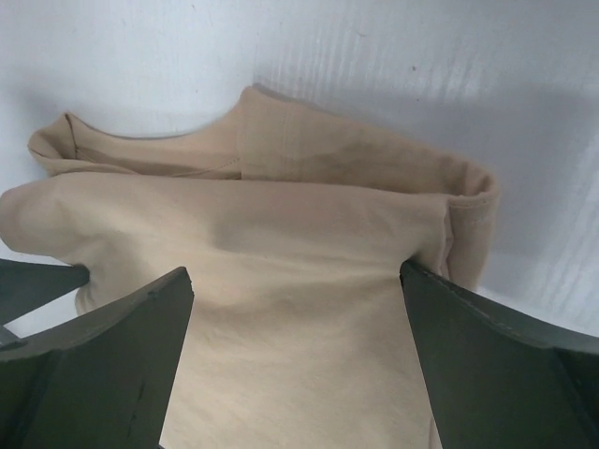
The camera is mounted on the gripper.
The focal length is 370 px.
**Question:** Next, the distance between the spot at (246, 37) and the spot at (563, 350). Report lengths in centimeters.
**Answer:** About 17.7 cm

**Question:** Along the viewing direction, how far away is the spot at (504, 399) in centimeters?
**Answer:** About 7.7 cm

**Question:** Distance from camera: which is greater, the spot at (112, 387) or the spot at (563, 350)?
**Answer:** The spot at (112, 387)

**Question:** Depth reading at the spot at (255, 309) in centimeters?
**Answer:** About 21.6 cm

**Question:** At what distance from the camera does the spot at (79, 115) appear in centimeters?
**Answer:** About 24.8 cm

